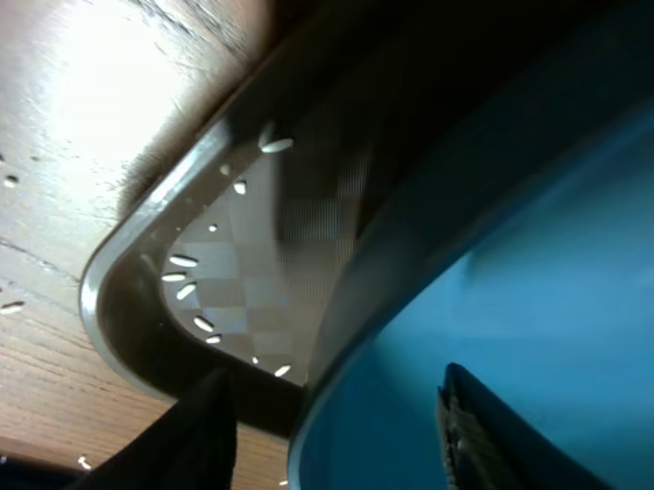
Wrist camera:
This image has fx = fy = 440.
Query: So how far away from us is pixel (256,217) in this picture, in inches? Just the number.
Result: 4.1
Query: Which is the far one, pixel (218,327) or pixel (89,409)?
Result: pixel (89,409)
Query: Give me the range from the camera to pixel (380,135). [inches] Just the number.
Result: 3.6
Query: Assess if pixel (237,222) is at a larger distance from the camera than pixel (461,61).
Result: Yes.
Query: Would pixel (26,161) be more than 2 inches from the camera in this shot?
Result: Yes.
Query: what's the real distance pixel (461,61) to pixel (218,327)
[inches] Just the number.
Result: 3.7
